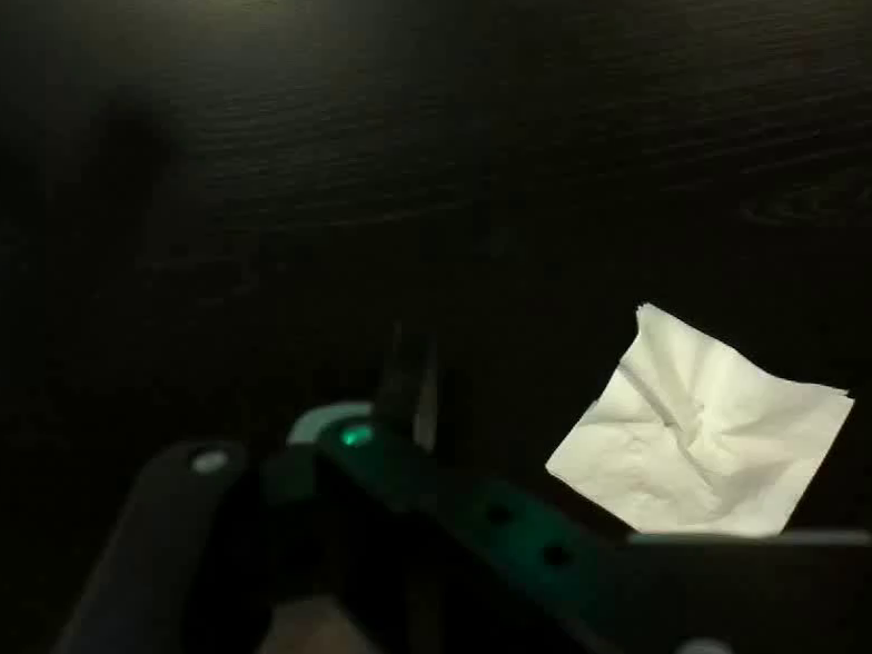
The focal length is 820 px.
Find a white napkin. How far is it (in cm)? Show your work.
Location: (695, 447)
Edge pixels: (607, 384), (801, 496)
Apparent size = sqrt((801 - 607)^2 + (496 - 384)^2) = 224 px
Actual size ≈ 15.5 cm
Distance from the camera = focal length * actual size / apparent size = 820 * 15.5 / 224 = 56.7 cm
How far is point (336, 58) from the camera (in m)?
0.554
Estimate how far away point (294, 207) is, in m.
0.583
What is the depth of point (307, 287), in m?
0.596
